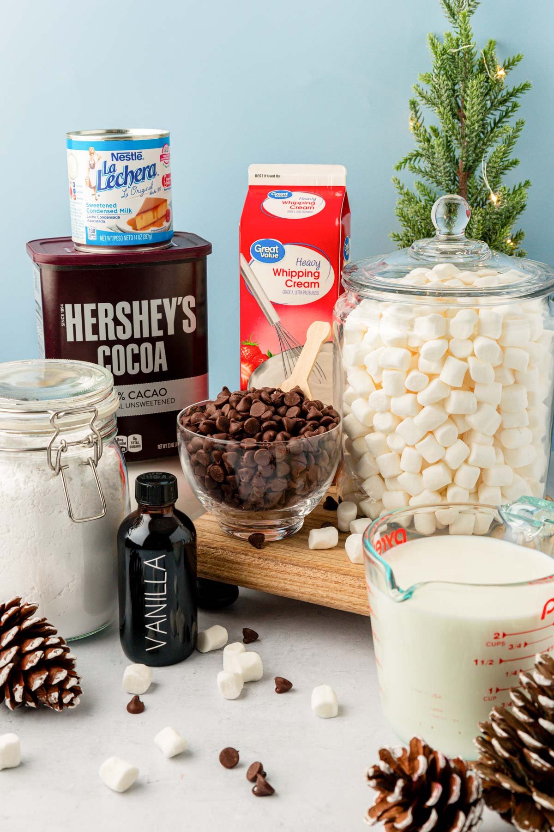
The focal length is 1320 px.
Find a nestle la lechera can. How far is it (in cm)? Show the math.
Position in the image: (119, 188)
Edge pixels: (113, 130), (126, 245)
Span in pixels = √((126 - 113)² + (245 - 130)²) = 116 px
Real span ≈ 8.1 cm
Depth = focal length · real span / span in pixels = 1320 · 8.1 / 116 = 92.2 cm
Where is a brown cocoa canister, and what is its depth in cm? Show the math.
Position in the image: (129, 328)
Edge pixels: (70, 238), (176, 451)
Span in pixels = √((176 - 70)² + (451 - 238)²) = 238 px
Real span ≈ 17.0 cm
Depth = focal length · real span / span in pixels = 1320 · 17.0 / 238 = 94.3 cm
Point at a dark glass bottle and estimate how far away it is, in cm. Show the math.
Position in the image: (157, 576)
Edge pixels: (157, 471), (159, 665)
Span in pixels = √((159 - 157)² + (665 - 471)²) = 194 px
Real span ≈ 11.8 cm
Depth = focal length · real span / span in pixels = 1320 · 11.8 / 194 = 80.3 cm
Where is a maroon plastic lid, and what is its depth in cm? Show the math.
Position in the image: (111, 258)
Edge pixels: (28, 254), (211, 249)
Span in pixels = √((211 - 28)² + (254 - 249)²) = 183 px
Real span ≈ 12.9 cm
Depth = focal length · real span / span in pixels = 1320 · 12.9 / 183 = 93.0 cm
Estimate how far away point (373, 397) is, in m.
0.85
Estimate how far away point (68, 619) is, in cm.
82.7
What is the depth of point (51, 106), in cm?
116.1
